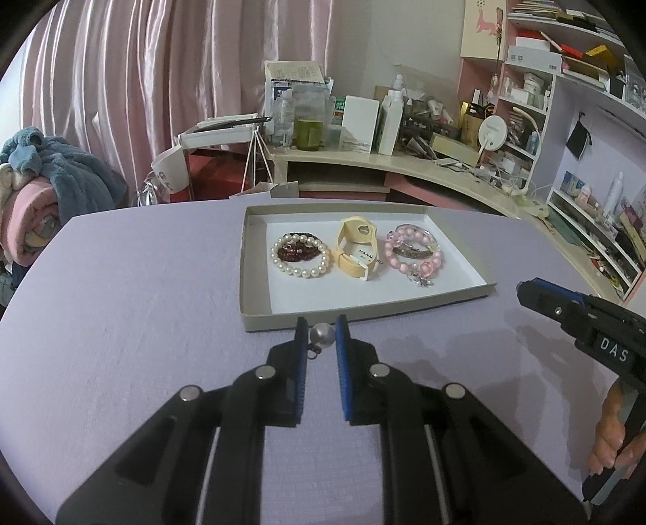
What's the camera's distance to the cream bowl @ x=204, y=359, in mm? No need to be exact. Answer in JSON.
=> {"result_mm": null}
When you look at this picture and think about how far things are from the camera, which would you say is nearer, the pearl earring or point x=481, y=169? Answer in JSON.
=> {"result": "pearl earring"}
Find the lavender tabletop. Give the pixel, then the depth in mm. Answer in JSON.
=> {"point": [121, 303], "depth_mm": 212}
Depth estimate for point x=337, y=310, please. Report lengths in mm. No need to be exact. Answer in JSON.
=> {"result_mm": 213}
